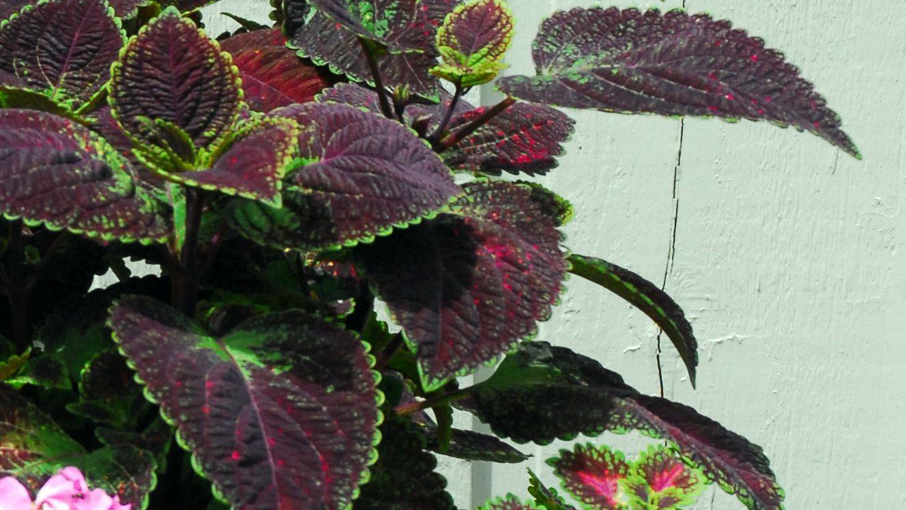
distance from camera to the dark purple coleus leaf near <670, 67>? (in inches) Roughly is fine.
61 inches
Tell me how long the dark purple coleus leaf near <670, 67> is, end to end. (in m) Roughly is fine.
0.15 metres
